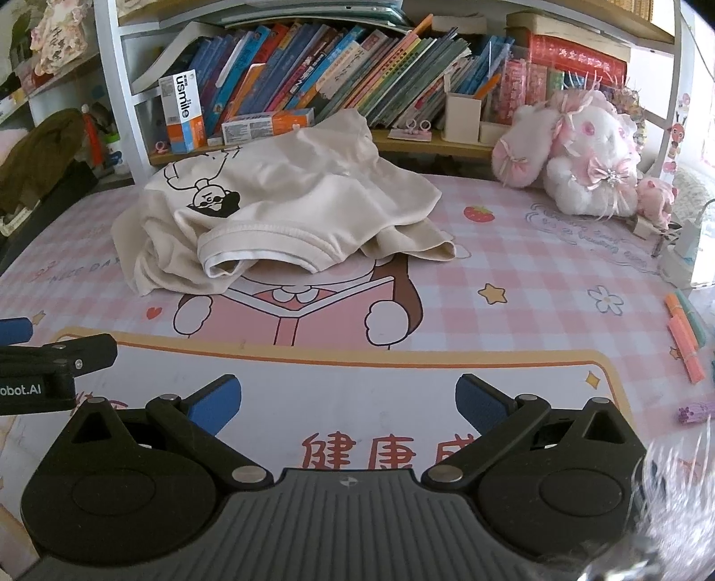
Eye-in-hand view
depth of the pink plush toy seen at column 581, row 165
Answer in a sentence. -> The pink plush toy seen at column 581, row 165 sits about 0.326 m away.
What depth would a depth sensor at the camera report for the spot at column 468, row 333? Answer in a sentence. -> It's 0.238 m away.
How far from the camera would you say the spot at column 187, row 231 is? Tell me briefly. -> 0.280 m or so.
Which object, the spot at column 563, row 177 or the spot at column 631, row 322, has more distance to the camera? Tell me briefly. -> Probably the spot at column 563, row 177.
